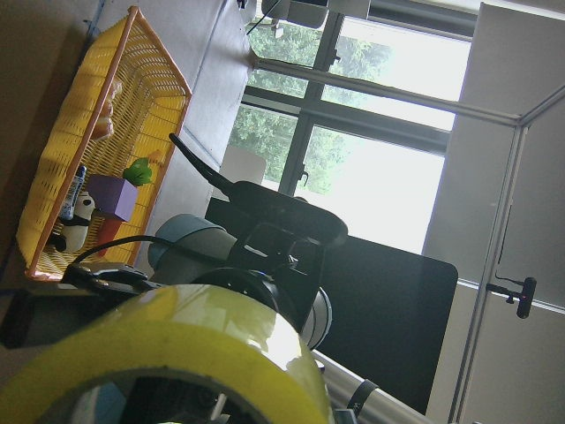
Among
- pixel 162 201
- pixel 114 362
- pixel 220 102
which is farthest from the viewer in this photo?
pixel 220 102

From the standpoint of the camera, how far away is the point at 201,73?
1029 millimetres

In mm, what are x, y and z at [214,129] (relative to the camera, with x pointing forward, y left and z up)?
(1235, 207, 256)

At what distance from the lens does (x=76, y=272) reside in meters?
0.20

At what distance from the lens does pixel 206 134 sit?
3.868 ft

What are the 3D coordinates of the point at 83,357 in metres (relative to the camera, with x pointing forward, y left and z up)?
(0.108, 0.053, -0.038)

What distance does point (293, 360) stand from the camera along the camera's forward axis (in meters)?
0.12

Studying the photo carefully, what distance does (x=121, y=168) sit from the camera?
2.508 feet

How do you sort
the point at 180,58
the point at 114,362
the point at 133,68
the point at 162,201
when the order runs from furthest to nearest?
the point at 162,201 → the point at 180,58 → the point at 133,68 → the point at 114,362

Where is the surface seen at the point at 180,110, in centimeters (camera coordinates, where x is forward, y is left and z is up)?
(83.1, 20.7, 21.0)

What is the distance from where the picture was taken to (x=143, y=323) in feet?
0.36

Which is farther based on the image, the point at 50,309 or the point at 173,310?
the point at 50,309

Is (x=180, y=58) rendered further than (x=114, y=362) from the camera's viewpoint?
Yes

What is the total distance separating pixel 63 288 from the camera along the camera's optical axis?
0.18 m

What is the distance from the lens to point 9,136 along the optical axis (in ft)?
1.64

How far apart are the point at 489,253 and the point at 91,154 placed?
113.2cm

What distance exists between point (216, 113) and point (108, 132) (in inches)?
24.72

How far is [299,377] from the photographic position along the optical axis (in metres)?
0.11

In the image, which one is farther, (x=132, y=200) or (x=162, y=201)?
(x=162, y=201)

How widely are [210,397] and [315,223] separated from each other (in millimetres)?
145

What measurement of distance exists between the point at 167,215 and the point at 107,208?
0.40 m

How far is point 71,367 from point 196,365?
3.4 cm

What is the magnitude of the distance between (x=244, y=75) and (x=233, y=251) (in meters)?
1.17
